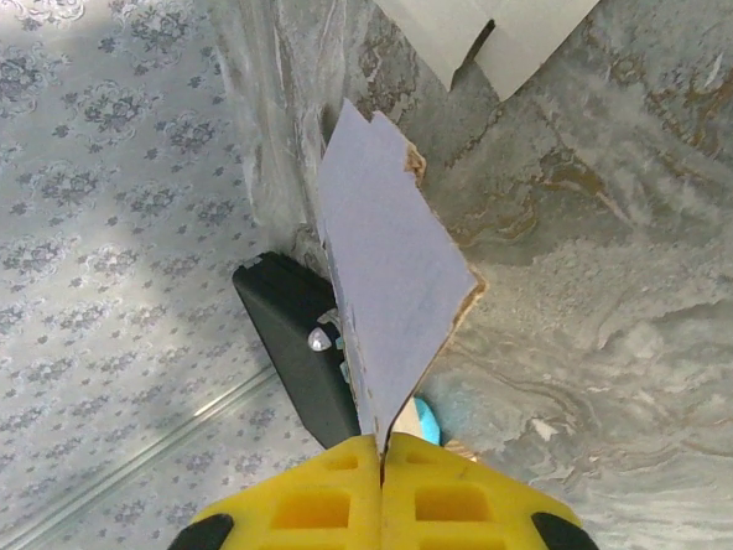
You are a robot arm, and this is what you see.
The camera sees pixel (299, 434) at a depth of 89.6 centimeters.
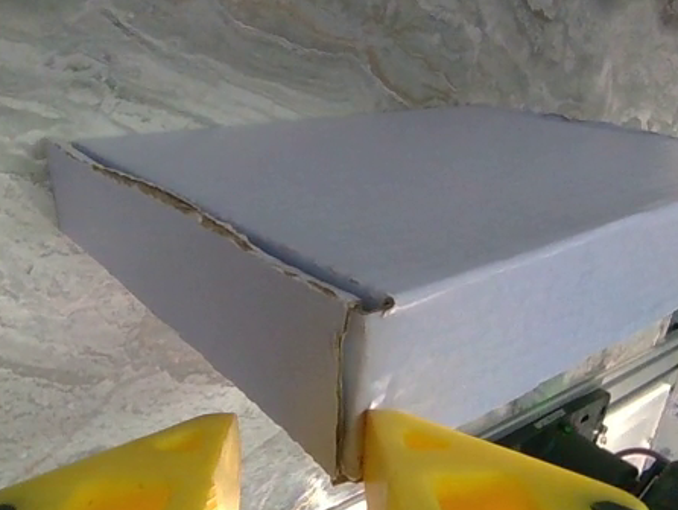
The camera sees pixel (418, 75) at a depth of 26.6 centimeters.
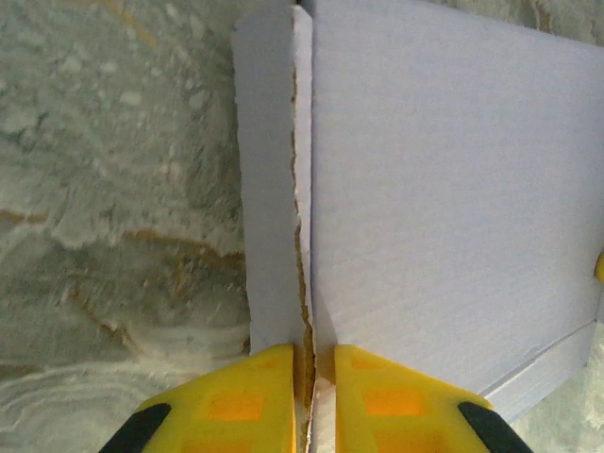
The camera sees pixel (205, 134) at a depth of 9.7 centimeters.
